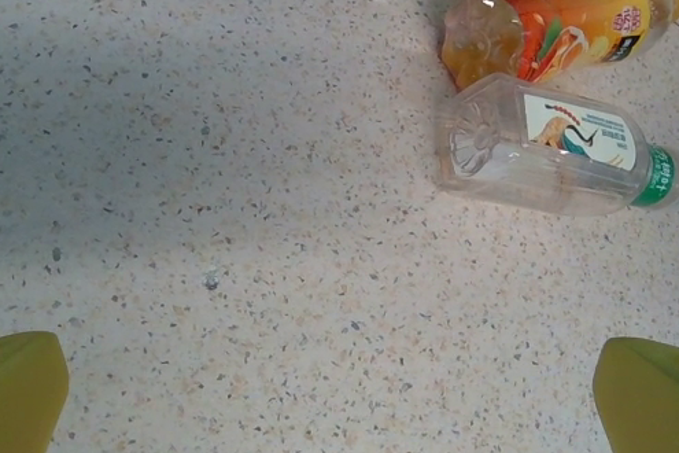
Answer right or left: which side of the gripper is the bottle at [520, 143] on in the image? Right
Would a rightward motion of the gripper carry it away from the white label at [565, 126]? Nope
